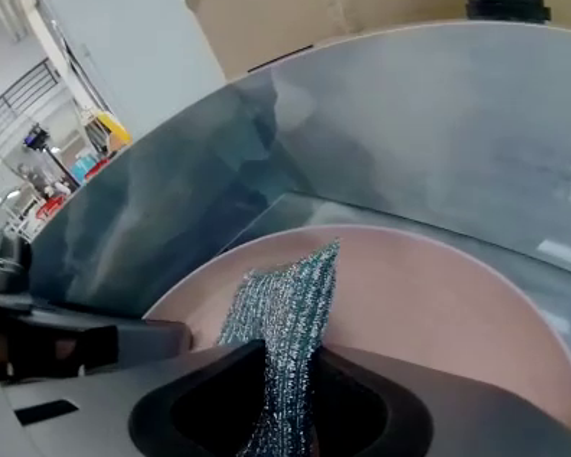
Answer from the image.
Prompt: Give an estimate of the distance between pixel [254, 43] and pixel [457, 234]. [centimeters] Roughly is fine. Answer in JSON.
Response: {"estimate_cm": 36}

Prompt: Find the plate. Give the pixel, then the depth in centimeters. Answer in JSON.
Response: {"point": [453, 310], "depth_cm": 10}

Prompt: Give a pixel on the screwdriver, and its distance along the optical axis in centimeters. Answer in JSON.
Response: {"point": null, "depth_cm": null}

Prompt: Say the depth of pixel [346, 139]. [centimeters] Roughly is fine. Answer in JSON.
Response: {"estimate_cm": 14}

